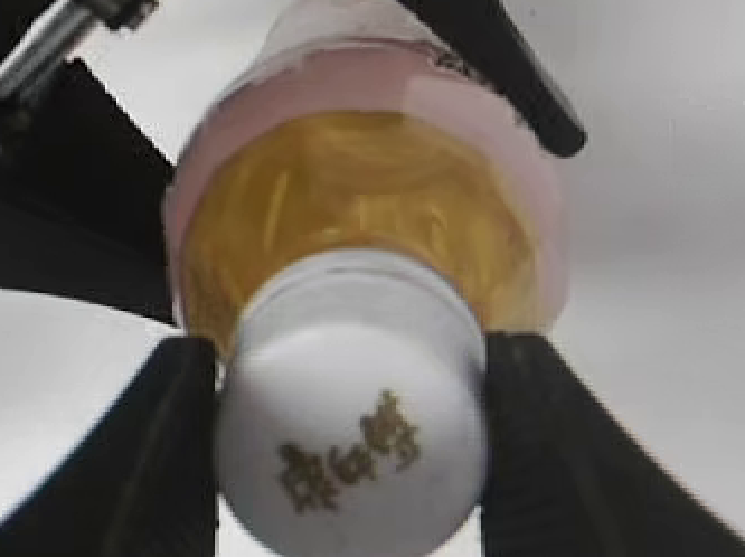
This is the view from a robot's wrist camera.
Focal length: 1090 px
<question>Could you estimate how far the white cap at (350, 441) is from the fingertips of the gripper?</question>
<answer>Measured from the fingertips, the white cap at (350, 441) is 0.008m away.</answer>
